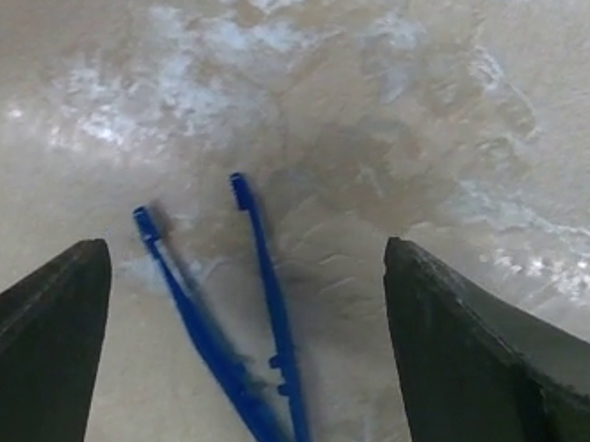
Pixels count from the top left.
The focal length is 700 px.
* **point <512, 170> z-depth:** 17.5 centimetres
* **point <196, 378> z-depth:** 20.0 centimetres
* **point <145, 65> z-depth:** 17.7 centimetres
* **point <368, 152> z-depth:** 17.8 centimetres
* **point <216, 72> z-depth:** 17.6 centimetres
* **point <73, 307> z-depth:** 11.8 centimetres
